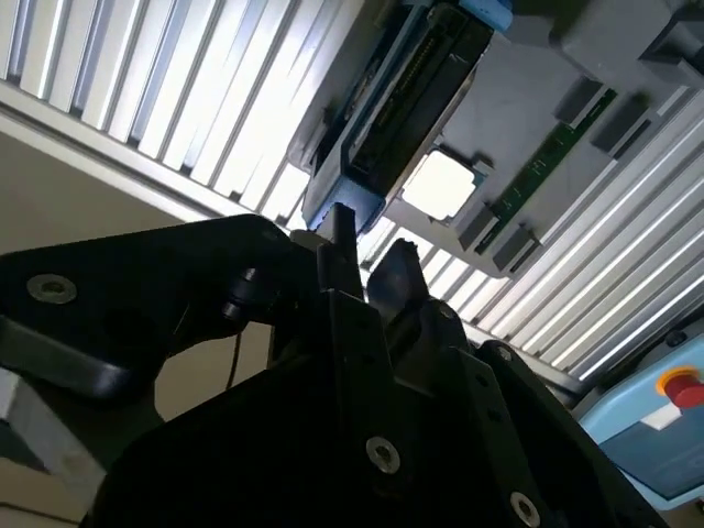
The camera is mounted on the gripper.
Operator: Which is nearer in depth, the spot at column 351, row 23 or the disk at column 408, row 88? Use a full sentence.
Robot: Comparing how far the spot at column 351, row 23 and the disk at column 408, row 88 are from the camera, the nearer is the disk at column 408, row 88.
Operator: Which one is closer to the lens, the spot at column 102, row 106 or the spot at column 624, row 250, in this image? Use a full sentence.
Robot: Looking at the spot at column 102, row 106 and the spot at column 624, row 250, what sits nearer the lens is the spot at column 102, row 106.
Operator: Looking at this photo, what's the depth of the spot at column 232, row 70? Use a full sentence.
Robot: Along the camera's viewing axis, the spot at column 232, row 70 is 11.5 in out.
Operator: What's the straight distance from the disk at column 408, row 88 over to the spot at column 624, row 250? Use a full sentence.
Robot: The actual distance between the disk at column 408, row 88 and the spot at column 624, row 250 is close to 11.7 in.
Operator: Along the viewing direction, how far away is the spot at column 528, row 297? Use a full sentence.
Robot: In camera coordinates, the spot at column 528, row 297 has a depth of 15.2 in.
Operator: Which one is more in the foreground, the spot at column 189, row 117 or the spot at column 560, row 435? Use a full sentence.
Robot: For the spot at column 189, row 117 versus the spot at column 560, row 435, closer to the camera is the spot at column 560, row 435.
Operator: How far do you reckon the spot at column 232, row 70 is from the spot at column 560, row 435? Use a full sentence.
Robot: The segment joining the spot at column 232, row 70 and the spot at column 560, row 435 has a length of 11.3 in.
